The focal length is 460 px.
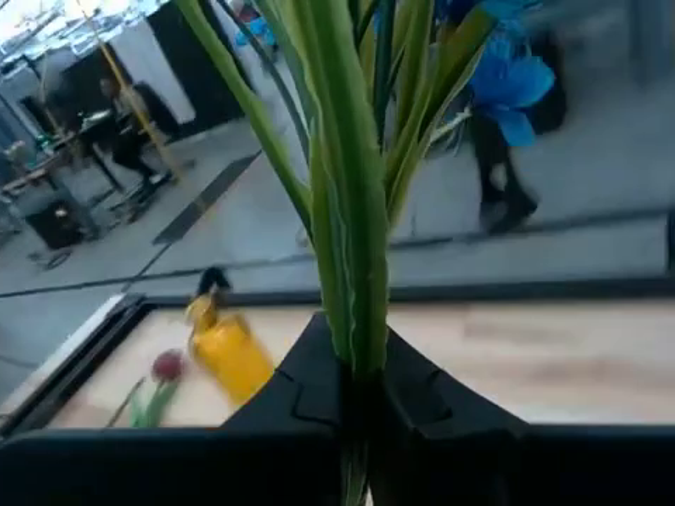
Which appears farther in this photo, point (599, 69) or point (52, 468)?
point (599, 69)

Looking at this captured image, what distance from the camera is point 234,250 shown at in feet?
9.513

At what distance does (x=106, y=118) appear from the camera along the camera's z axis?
14.370 feet

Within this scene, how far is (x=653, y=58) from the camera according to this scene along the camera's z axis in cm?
252.0

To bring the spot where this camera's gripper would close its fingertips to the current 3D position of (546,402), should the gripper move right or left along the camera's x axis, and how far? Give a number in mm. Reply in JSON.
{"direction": "right", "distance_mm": 165}

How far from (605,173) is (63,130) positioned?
14.745 ft

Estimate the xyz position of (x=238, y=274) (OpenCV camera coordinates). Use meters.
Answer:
(-0.579, 0.127, 2.614)

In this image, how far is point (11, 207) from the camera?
13.835 ft

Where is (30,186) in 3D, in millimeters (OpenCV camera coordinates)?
(-3038, -661, 4257)

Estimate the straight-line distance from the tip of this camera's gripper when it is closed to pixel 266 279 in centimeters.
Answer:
237.5

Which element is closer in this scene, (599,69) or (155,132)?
(599,69)

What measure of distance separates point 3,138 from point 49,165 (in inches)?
17.57

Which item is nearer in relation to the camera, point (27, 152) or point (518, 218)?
point (518, 218)

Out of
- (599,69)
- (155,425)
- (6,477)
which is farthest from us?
(599,69)

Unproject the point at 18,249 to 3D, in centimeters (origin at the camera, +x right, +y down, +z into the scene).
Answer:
(-318.7, -3.5, 429.7)

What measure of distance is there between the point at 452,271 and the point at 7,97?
4391 millimetres

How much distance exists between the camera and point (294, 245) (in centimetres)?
264.2

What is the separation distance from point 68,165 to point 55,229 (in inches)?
26.80

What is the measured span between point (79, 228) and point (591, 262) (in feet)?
14.145

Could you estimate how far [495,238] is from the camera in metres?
1.979

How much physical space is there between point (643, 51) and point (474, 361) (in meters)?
2.822

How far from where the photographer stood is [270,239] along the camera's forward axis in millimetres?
2827

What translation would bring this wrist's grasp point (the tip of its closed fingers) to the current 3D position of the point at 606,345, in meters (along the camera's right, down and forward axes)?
(0.224, 0.059, 0.290)

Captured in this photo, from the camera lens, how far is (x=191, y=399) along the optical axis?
544 mm

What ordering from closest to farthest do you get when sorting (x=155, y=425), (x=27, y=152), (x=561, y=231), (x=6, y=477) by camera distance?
1. (x=6, y=477)
2. (x=155, y=425)
3. (x=561, y=231)
4. (x=27, y=152)

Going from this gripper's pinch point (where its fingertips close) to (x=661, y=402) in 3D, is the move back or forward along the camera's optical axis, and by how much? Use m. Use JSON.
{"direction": "forward", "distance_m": 0.235}

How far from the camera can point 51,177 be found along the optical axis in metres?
4.309
